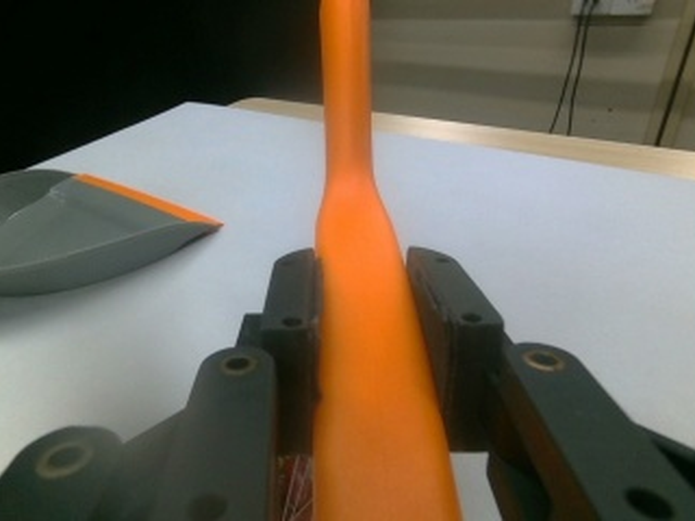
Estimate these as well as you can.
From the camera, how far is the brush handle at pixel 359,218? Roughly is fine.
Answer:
10 cm
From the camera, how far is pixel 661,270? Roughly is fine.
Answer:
24 cm
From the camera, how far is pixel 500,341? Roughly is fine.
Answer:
8 cm
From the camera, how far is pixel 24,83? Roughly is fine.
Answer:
68 cm
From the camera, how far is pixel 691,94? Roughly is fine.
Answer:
117 cm
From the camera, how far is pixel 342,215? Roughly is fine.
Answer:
10 cm
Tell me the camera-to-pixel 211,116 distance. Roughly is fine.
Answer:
51 cm
